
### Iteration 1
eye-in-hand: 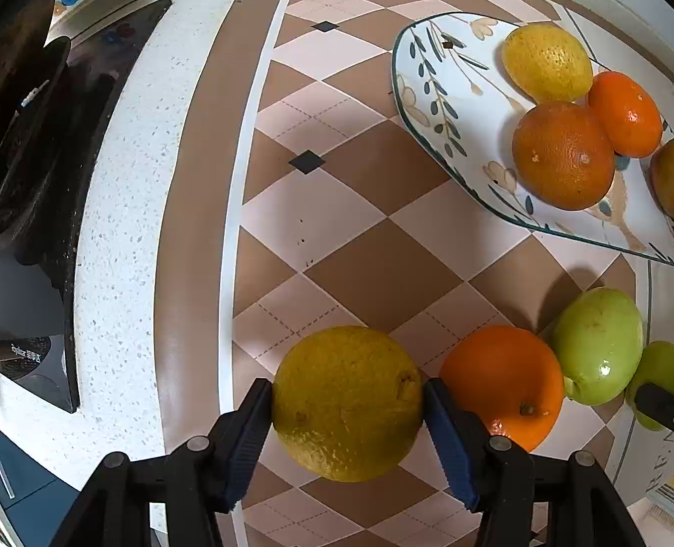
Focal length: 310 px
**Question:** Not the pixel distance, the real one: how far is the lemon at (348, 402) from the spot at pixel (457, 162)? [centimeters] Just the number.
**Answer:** 11.6

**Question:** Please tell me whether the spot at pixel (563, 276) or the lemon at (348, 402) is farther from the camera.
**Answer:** spot at pixel (563, 276)

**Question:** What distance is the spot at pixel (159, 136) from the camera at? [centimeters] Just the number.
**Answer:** 16.6


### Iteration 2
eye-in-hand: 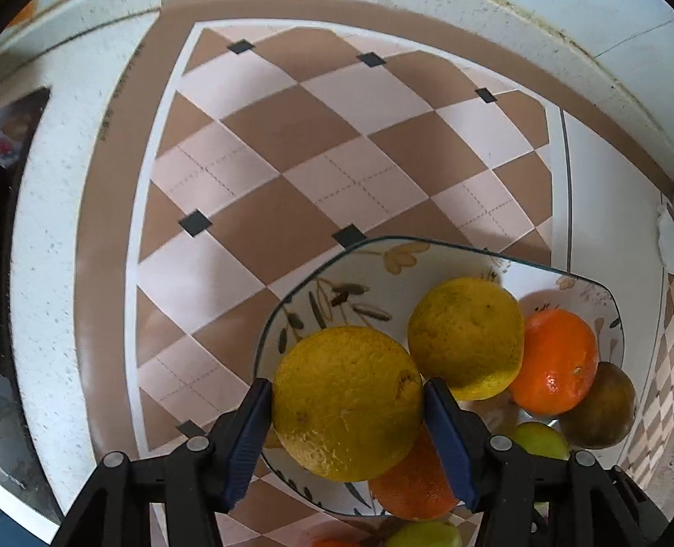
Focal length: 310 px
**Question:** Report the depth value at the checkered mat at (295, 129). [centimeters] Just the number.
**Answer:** 15.5

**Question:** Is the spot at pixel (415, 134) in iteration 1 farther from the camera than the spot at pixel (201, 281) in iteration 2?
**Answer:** No.


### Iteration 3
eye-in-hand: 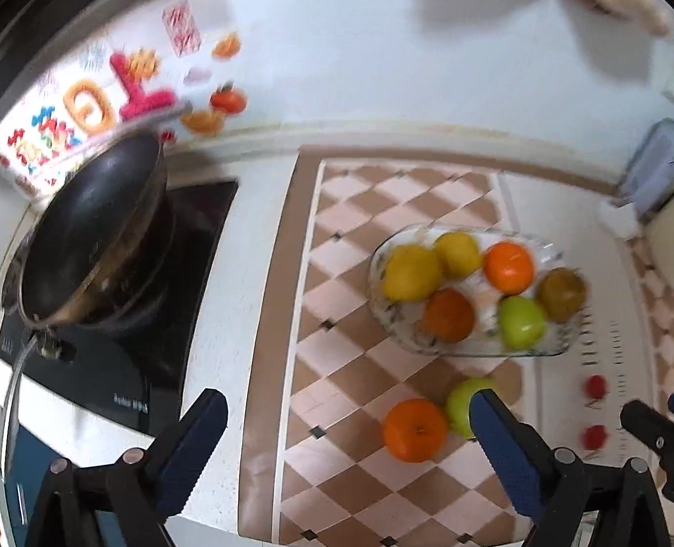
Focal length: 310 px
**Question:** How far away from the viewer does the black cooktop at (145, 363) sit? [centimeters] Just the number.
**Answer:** 33.6

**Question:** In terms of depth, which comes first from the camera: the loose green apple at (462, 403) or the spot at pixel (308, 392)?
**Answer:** loose green apple at (462, 403)

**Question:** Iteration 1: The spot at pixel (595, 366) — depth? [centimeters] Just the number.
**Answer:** 9.5

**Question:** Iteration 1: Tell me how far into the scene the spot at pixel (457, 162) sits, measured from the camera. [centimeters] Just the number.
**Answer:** 13.1

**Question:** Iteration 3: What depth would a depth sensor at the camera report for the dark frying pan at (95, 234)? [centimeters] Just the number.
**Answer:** 38.4

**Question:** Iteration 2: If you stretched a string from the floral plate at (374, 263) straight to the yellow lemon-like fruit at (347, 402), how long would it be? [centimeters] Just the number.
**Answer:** 7.1

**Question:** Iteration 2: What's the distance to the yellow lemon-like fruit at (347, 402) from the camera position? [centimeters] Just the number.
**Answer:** 8.6

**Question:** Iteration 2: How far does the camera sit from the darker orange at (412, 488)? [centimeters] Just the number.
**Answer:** 10.9

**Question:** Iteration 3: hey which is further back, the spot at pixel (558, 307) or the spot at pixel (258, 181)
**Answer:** spot at pixel (258, 181)

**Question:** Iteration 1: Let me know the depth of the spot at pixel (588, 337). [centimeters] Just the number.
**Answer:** 10.0

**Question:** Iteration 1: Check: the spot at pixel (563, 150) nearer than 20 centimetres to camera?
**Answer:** Yes.

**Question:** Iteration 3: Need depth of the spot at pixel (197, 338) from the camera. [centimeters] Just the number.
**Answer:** 35.1

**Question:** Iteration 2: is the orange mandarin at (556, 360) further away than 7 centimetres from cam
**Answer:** Yes.

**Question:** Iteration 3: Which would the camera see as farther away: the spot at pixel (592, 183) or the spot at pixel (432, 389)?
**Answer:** spot at pixel (592, 183)

